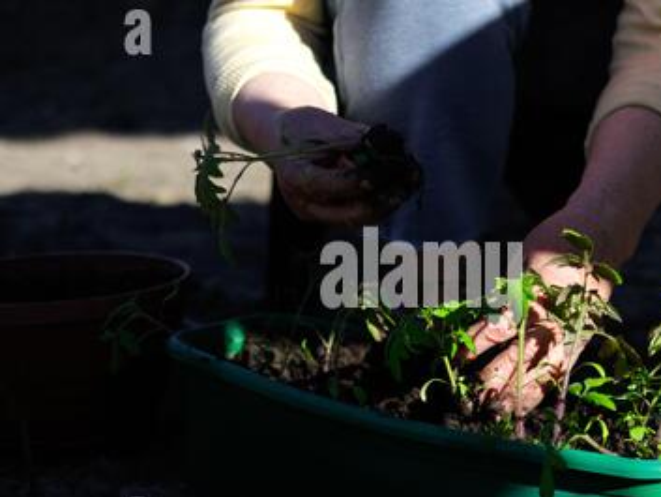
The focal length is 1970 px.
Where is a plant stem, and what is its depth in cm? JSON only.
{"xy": [572, 351], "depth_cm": 170.4}
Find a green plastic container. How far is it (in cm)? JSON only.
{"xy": [446, 475], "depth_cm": 170.9}
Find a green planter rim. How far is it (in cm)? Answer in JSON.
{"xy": [437, 432], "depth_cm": 168.2}
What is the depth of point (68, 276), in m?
2.11
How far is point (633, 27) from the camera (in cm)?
194.9
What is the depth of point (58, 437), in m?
1.99
